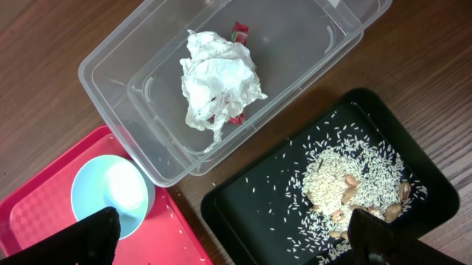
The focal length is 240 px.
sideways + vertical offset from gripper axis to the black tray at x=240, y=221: It's 8 millimeters to the right and 193 millimeters down.
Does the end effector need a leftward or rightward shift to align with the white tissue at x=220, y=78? For the white tissue at x=220, y=78, it's left.
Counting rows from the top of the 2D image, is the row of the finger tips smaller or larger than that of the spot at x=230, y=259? The row number is smaller for the finger tips.
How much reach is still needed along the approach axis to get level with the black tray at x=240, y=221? Estimated 192 millimeters.
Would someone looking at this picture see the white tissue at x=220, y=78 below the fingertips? No.
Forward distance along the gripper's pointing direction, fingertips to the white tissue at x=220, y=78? Approximately 241 millimeters.
